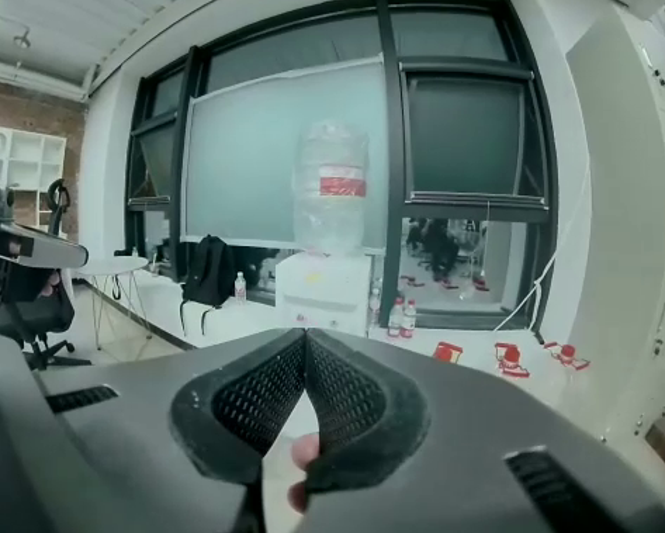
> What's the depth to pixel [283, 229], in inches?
~52.7 in
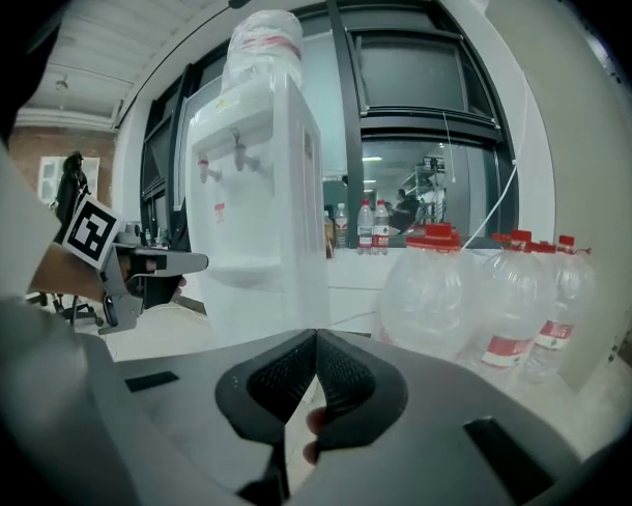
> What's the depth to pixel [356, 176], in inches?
~27.4 in
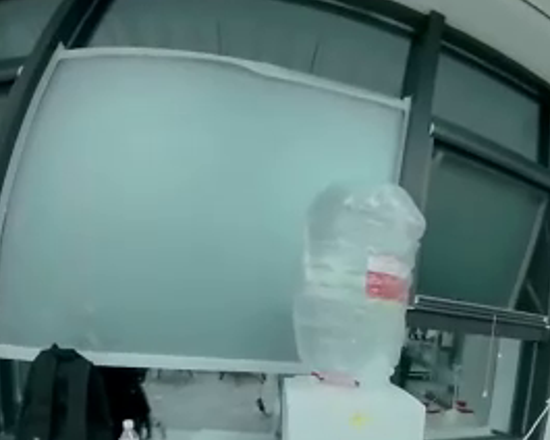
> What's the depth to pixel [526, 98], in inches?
~60.6 in
